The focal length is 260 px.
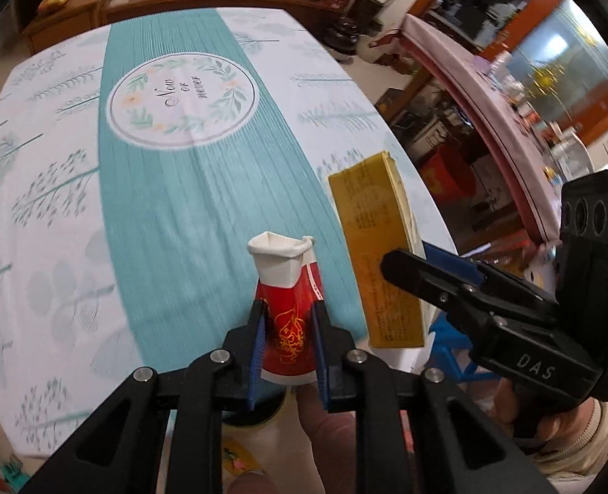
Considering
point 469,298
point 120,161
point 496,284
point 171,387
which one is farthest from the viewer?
point 120,161

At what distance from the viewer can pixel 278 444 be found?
0.679 m

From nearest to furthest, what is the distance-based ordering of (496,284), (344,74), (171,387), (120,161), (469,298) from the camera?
(171,387), (469,298), (496,284), (120,161), (344,74)

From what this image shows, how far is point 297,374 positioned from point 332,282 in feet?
0.469

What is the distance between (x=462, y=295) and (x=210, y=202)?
0.713 ft

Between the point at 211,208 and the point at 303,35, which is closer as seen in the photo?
the point at 211,208

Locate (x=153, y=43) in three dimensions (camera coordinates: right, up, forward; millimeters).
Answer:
(-247, 340, 272)

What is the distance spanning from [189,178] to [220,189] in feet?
0.112

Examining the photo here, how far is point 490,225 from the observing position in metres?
1.381

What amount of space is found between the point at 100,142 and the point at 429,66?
1154 millimetres

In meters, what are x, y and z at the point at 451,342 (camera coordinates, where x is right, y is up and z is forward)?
(0.596, -0.383, 0.858)

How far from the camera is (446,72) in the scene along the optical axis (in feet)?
2.421

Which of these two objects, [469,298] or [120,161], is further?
[120,161]

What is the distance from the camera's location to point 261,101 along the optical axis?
297 millimetres

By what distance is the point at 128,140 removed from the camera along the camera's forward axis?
0.216m

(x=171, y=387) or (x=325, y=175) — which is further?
(x=325, y=175)

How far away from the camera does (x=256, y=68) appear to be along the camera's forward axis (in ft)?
1.048

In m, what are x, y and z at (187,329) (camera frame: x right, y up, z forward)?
(-0.095, -0.069, 0.189)

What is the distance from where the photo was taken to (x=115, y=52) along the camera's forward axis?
24.1cm

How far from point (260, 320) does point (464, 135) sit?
1.561 metres

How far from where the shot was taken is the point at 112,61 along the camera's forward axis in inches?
9.25

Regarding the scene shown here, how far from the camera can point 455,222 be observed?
140.5cm

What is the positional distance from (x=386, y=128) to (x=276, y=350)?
0.384 metres
